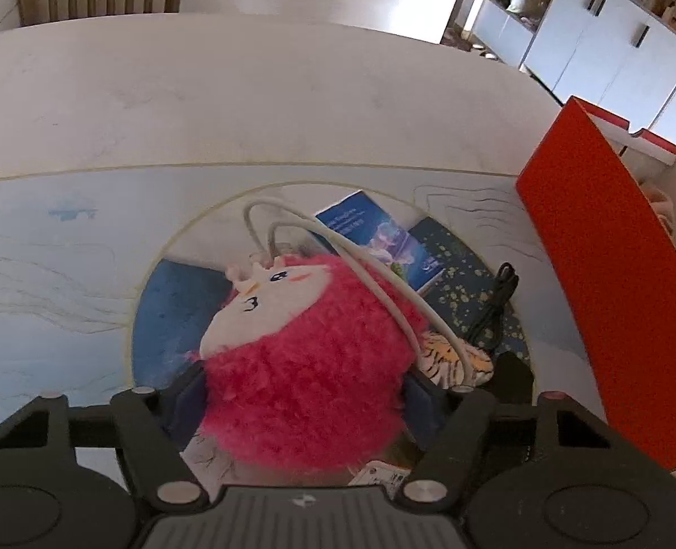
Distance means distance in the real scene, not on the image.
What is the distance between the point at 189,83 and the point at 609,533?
0.410 metres

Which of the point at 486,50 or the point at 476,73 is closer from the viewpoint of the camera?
the point at 476,73

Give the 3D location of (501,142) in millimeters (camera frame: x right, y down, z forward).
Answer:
(175, -138, 408)

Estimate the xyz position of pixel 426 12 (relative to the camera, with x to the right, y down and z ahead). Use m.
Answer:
(0.298, -0.832, 1.135)

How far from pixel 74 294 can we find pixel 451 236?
0.257m

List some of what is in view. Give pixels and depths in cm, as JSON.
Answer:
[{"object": "pink fluffy toy", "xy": [302, 360], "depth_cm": 13.3}]

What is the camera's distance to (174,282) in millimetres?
227

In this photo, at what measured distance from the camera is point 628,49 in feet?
4.955

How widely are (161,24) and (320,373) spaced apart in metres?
0.475

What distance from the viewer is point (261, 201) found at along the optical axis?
279mm

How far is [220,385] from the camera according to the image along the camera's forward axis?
13.2 centimetres

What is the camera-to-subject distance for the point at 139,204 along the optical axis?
25.2cm

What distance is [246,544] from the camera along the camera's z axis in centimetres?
4.9

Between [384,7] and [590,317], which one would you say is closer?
[590,317]

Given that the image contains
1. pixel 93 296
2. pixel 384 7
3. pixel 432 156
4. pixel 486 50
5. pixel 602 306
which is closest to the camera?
pixel 93 296

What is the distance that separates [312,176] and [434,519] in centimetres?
27.4

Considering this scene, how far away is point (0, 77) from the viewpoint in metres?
0.300

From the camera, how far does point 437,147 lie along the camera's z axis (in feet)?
1.211
